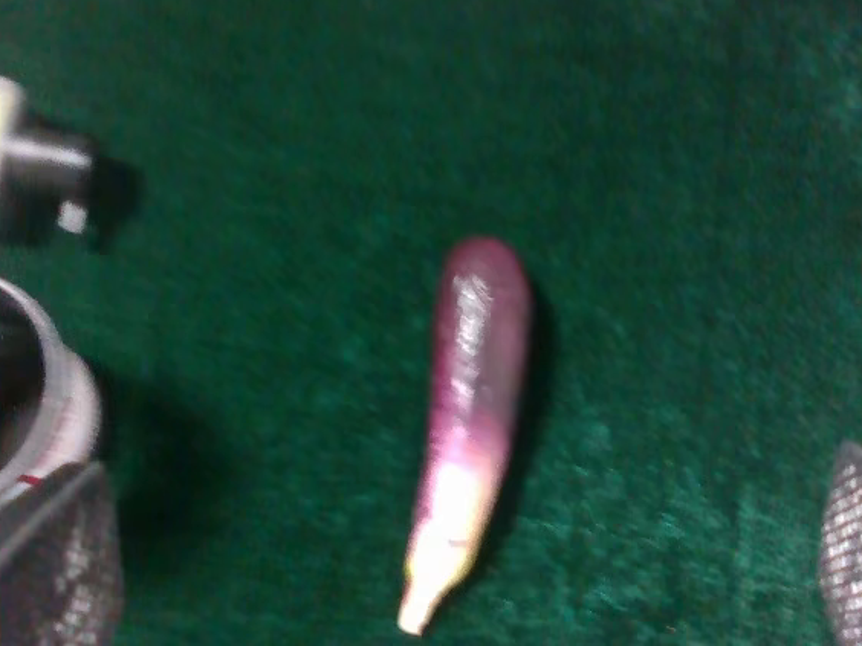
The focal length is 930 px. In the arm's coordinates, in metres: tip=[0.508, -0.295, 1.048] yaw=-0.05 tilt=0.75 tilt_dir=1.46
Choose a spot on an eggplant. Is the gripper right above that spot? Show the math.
Eggplant: at (473, 402)
Going straight down, the gripper lands at: (380, 590)
Gap right in the picture ≈ 0.036 m
Gap up in the picture ≈ 0.074 m
Picture right, in the arm's axes = (cos(yaw), sin(yaw)) = (cos(-0.05), sin(-0.05)) = (0.999, -0.050)
Picture up, in the arm's axes = (-sin(yaw), cos(yaw)) = (0.050, 0.999)
Move = gap right · picture right + gap up · picture up = 0.036 · (0.999, -0.050) + 0.074 · (0.050, 0.999) = (0.040, 0.072) m
New position = tip + move = (0.508, -0.295) + (0.040, 0.072) = (0.548, -0.223) m
Length of the move = √(0.040² + 0.072²) = 0.082 m
Lined up (within 0.02 m)? 0.082 ≥ 0.02, so no
